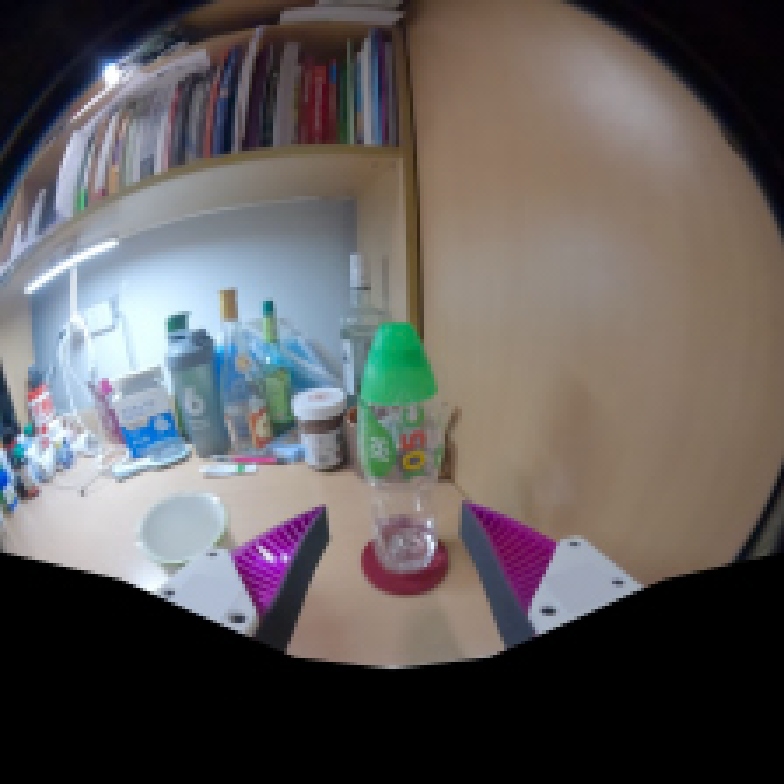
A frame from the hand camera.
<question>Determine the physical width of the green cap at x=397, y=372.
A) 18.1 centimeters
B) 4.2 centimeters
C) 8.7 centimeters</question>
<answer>B</answer>
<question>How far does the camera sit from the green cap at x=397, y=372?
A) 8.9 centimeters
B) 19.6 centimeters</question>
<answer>B</answer>
